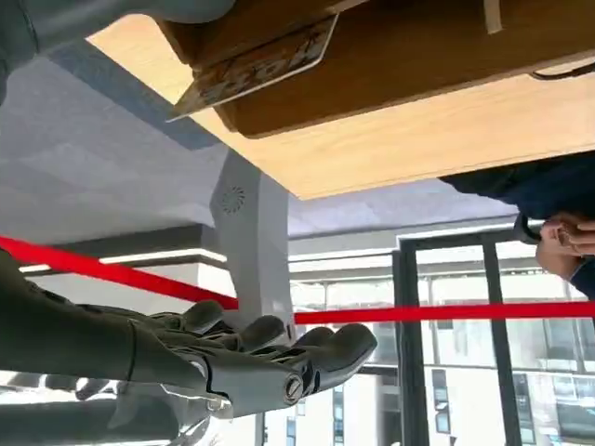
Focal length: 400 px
- Give the pixel coordinates of a printed card. It may not be in the frame, in which case answer "None".
- column 253, row 65
